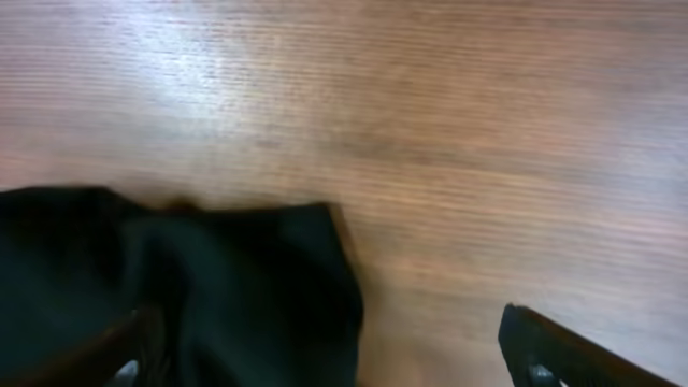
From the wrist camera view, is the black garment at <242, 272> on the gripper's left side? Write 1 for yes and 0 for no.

1

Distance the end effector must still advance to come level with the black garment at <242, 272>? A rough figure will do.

5cm

